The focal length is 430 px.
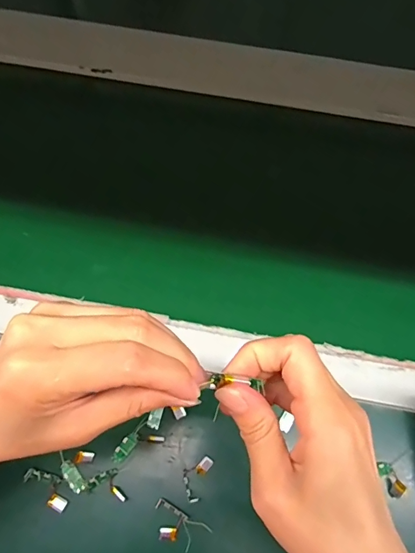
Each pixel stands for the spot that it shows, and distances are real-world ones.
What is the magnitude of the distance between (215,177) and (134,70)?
43.2 centimetres

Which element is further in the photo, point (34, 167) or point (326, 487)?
point (34, 167)

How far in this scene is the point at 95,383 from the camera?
0.554 feet

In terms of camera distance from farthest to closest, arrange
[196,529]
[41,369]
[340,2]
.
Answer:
[340,2], [196,529], [41,369]

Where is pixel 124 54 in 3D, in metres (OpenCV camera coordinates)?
(-0.109, -0.293, 0.576)

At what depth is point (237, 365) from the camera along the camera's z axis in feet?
0.690

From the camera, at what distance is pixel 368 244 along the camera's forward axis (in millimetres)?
910

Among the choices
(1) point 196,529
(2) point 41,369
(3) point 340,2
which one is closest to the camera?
(2) point 41,369

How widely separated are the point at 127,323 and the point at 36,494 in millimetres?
269

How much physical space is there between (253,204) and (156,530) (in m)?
0.760

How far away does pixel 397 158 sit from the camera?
85.8 cm

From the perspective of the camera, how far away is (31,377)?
0.553 ft

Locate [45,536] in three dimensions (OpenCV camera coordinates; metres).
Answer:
(-0.137, 0.222, 0.357)

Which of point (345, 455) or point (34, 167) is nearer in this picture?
point (345, 455)

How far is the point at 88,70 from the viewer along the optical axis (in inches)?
21.93

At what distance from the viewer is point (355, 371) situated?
411 millimetres

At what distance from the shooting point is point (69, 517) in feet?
1.182

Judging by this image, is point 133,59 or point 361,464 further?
point 133,59

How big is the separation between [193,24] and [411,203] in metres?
0.531

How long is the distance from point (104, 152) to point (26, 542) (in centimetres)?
85.8

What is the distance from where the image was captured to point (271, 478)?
19.1 centimetres

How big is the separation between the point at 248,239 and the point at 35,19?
1.977 ft

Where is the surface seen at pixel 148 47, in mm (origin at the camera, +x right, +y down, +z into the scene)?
(-78, -302, 575)
